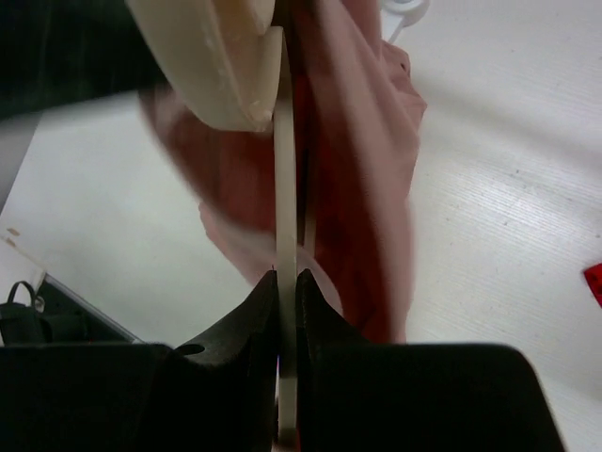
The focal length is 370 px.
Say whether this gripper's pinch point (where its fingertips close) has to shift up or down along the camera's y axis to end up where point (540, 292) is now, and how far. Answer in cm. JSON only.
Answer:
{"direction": "down", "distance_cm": 4.8}

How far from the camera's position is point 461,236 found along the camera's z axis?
0.418 metres

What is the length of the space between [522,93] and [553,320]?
249 millimetres

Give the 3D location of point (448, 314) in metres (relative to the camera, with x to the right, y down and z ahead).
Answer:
(0.163, 0.097, 0.416)

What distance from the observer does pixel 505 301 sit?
1.311 feet

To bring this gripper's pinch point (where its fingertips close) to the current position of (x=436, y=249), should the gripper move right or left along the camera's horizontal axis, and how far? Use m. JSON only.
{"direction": "right", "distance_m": 0.159}

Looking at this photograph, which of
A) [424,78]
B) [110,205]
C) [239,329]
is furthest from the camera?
[110,205]

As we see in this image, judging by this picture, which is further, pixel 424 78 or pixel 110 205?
pixel 110 205

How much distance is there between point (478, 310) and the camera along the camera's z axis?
407 millimetres

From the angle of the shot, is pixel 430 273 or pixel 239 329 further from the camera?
pixel 430 273

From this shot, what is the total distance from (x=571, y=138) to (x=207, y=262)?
1.505 feet

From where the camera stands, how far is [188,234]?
1.725 ft

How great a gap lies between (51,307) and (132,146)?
0.285m

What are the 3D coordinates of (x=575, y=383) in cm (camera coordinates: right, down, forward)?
(27.8, 15.8, 37.5)

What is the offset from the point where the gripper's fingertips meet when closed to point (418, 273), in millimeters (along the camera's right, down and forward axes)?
(138, 33, 280)

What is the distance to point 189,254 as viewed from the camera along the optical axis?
52.3 centimetres

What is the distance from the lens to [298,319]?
0.299 feet

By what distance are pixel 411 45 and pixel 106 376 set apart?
0.505 metres

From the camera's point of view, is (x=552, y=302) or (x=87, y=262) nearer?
(x=552, y=302)

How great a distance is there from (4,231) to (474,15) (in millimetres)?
790

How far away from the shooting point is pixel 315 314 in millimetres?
95

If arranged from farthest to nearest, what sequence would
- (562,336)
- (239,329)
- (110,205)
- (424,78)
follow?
1. (110,205)
2. (424,78)
3. (562,336)
4. (239,329)

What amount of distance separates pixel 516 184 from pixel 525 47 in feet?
0.511

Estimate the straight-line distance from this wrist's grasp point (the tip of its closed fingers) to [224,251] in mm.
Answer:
361

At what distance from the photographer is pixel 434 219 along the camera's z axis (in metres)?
0.428

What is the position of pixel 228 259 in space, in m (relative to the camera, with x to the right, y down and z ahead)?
(-0.101, 0.041, 0.504)

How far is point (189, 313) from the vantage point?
0.515 meters
